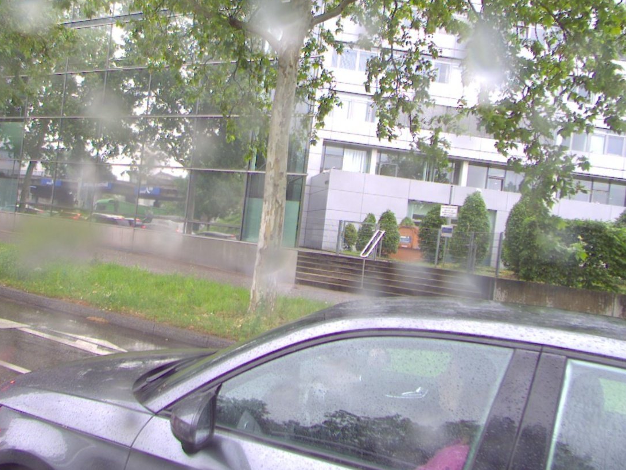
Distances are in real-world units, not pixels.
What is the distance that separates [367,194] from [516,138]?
29.2 metres

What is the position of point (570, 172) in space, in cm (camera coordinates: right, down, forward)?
(379, -89, 908)

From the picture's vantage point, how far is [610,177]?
49377 millimetres

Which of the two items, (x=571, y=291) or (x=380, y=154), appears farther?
(x=380, y=154)

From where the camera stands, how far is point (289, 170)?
9.88 meters

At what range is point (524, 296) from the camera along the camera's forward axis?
16.7m

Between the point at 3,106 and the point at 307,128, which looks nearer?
the point at 307,128

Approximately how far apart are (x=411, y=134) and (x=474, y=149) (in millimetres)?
36133

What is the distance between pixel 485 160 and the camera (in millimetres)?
47001

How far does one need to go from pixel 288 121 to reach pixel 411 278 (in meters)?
10.1

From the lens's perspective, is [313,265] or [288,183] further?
[313,265]

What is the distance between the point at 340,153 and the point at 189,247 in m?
27.3

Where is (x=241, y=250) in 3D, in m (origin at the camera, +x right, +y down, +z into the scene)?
(-2.62, 0.52, 20.42)

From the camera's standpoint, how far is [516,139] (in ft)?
31.8

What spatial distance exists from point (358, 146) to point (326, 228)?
960 centimetres

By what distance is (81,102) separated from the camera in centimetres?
3854

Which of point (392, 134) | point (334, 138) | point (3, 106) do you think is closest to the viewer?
point (392, 134)

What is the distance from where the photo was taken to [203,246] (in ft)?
69.1

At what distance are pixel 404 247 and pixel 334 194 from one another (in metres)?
6.75

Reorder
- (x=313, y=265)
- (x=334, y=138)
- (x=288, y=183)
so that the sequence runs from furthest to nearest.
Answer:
(x=334, y=138), (x=313, y=265), (x=288, y=183)

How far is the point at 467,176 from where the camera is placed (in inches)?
1859

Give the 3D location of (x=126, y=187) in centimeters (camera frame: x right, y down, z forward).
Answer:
(-773, -190, 2272)

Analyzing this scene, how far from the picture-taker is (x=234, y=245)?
20.5 m
